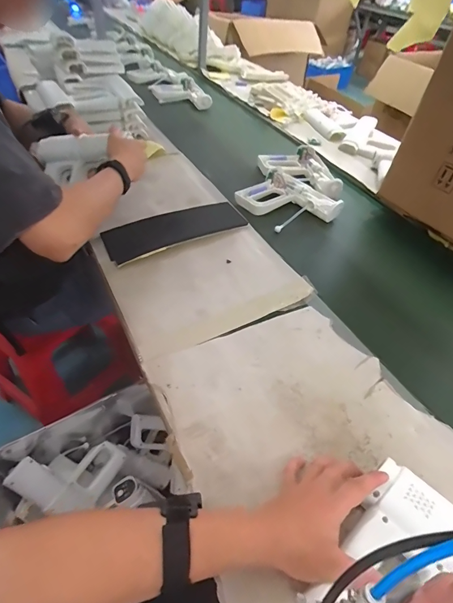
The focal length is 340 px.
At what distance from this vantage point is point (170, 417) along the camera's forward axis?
0.481m

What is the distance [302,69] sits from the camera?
2.382m

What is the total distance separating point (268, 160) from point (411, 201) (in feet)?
1.369

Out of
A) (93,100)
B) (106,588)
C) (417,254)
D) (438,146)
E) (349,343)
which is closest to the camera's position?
(106,588)

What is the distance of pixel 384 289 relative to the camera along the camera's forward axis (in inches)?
31.70

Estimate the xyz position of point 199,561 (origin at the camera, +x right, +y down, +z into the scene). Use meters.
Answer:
(-0.024, 0.231, 0.303)

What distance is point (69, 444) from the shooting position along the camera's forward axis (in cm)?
87.5

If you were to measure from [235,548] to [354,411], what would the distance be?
0.256 m

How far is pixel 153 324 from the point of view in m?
0.582

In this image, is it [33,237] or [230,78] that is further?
[230,78]

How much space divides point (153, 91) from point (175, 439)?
4.732ft

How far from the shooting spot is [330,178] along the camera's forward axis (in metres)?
0.950

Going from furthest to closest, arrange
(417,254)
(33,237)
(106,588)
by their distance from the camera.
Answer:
(417,254) > (33,237) > (106,588)

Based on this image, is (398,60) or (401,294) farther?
(398,60)

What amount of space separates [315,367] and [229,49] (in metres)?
1.895

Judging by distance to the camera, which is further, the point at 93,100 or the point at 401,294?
the point at 93,100

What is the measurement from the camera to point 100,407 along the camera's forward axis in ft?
2.951

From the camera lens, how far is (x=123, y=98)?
40.20 inches

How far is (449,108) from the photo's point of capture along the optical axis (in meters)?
0.684

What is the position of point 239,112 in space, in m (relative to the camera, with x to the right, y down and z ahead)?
(0.051, -0.755, 1.360)

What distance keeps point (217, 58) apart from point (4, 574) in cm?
210.1

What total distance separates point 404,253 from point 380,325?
0.626 ft

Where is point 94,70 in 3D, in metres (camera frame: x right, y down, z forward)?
(-0.465, -0.816, 1.206)
